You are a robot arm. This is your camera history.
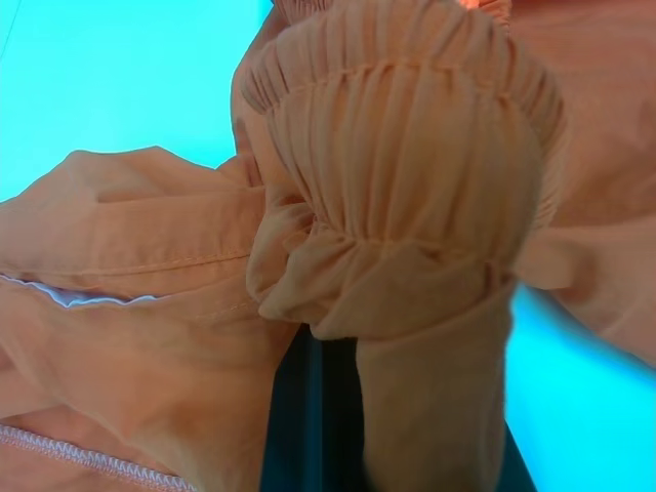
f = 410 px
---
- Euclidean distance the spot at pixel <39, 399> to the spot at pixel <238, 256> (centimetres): 7.0
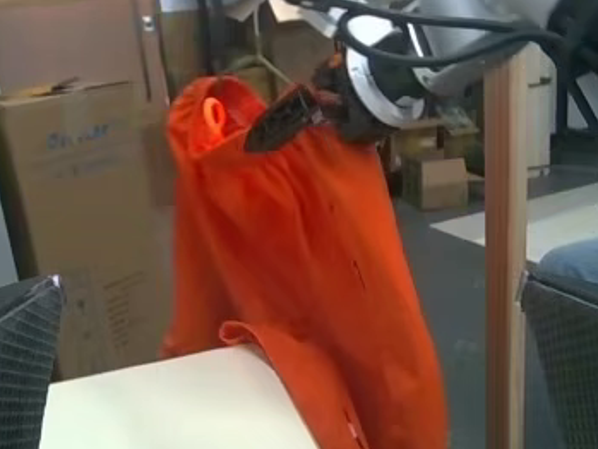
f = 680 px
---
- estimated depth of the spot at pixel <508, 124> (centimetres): 57.2
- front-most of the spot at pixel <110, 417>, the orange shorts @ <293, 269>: spot at pixel <110, 417>
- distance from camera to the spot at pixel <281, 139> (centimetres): 49.7
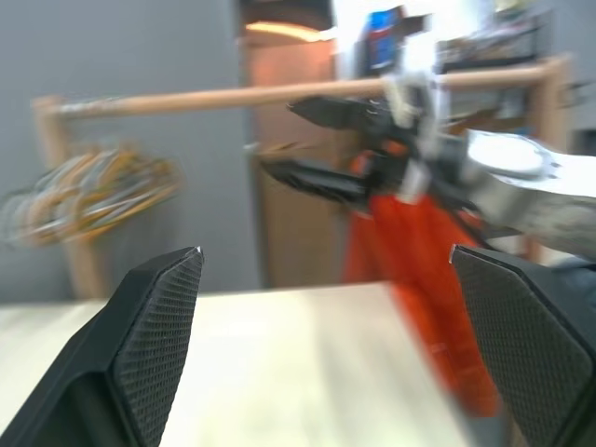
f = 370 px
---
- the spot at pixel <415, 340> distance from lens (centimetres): 43.0
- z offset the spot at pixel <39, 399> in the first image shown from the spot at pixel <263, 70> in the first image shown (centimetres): 4.6
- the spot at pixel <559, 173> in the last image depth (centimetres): 26.3
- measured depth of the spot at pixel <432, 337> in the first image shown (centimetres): 6.8
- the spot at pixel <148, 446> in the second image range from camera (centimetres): 43.7
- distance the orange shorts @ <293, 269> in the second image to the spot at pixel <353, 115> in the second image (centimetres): 15.2
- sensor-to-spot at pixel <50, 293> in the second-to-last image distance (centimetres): 9.6
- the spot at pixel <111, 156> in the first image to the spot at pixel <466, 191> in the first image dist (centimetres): 10.0
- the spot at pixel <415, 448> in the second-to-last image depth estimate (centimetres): 56.9
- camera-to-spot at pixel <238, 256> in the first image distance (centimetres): 9.9
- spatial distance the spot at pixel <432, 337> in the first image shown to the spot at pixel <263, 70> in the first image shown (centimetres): 5.1
